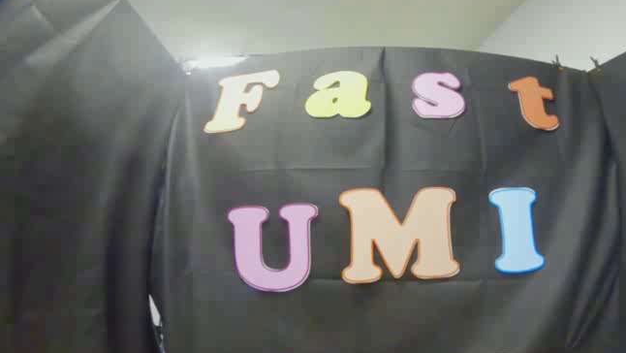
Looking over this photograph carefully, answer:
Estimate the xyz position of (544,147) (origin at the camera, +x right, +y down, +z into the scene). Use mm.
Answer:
(810, -168, 932)

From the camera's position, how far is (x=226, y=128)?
1.237 metres

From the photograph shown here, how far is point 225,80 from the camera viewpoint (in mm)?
1357

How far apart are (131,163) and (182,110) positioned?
41.2 cm

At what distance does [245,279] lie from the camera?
992mm

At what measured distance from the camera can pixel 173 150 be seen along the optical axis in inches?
47.39

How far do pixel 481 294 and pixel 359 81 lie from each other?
968 millimetres

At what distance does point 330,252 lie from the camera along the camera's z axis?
95.9 centimetres

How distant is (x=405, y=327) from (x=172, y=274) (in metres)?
0.826

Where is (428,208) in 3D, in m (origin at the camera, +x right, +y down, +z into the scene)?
(0.359, 0.106, 0.942)

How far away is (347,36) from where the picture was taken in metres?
1.972

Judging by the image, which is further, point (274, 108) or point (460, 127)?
point (274, 108)

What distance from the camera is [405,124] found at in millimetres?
1075

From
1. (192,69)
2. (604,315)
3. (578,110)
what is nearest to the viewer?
(604,315)

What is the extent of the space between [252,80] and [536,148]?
1.161 meters

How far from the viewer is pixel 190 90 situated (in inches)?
52.55

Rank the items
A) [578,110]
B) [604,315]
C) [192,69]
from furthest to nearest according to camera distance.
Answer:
[192,69]
[578,110]
[604,315]

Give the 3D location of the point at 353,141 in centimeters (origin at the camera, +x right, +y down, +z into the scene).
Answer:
(13.3, -14.2, 108.9)

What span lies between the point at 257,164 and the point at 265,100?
1.056ft

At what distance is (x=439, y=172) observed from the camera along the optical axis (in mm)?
980

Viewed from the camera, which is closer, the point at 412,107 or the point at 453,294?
the point at 453,294

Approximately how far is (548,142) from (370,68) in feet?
2.483

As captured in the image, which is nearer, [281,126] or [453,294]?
[453,294]
